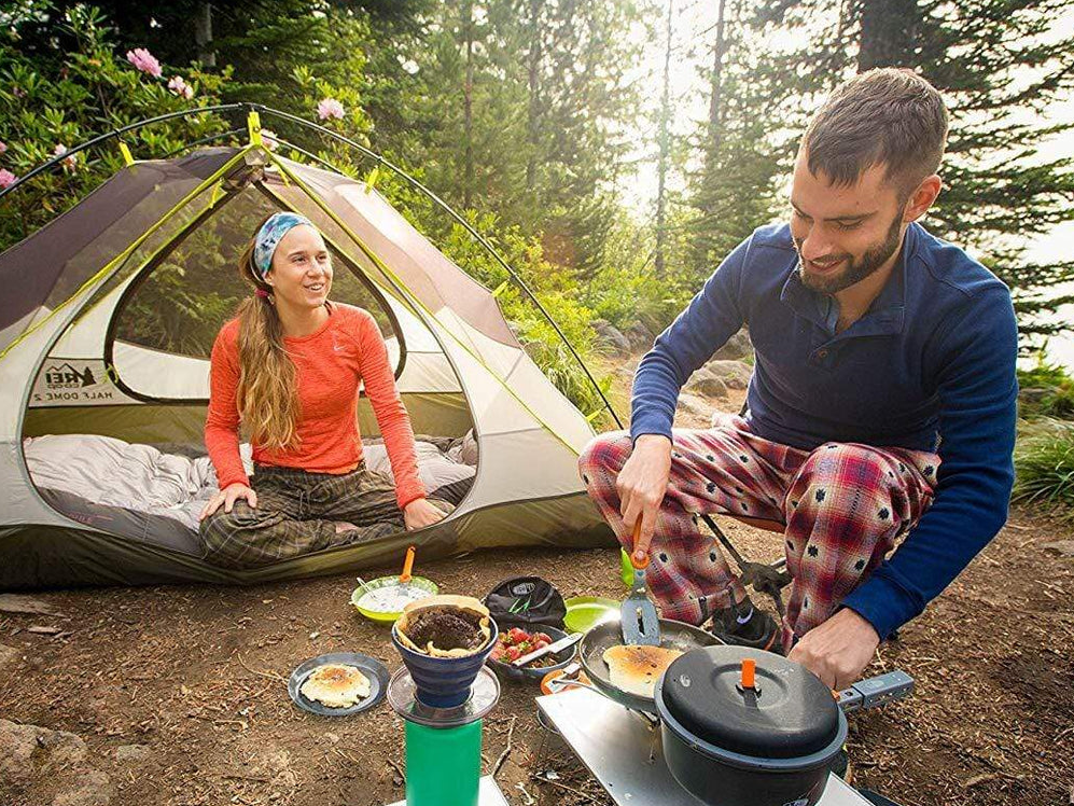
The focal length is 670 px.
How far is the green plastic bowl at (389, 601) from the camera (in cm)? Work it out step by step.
Opposite edges: (350, 603), (438, 588)
Physical size ≈ 35.5 cm
Size in the image = √((438 - 350)² + (603 - 588)²) = 89 px
Distance = focal length · physical size / size in the image = 670 · 35.5 / 89 = 267.2 cm
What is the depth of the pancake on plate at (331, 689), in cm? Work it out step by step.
Opposite edges: (300, 684), (372, 691)
Physical size ≈ 23.2 cm
Size in the image = √((372 - 300)² + (691 - 684)²) = 72 px
Distance = focal length · physical size / size in the image = 670 · 23.2 / 72 = 215.9 cm
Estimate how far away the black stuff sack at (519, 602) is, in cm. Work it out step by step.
Opposite edges: (482, 600), (565, 604)
Physical size ≈ 30.0 cm
Size in the image = √((565 - 482)² + (604 - 600)²) = 83 px
Distance = focal length · physical size / size in the image = 670 · 30.0 / 83 = 242.2 cm
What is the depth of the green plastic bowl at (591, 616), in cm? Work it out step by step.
Opposite edges: (566, 610), (619, 610)
Physical size ≈ 20.0 cm
Size in the image = 619 - 566 = 53 px
Distance = focal length · physical size / size in the image = 670 · 20.0 / 53 = 252.8 cm
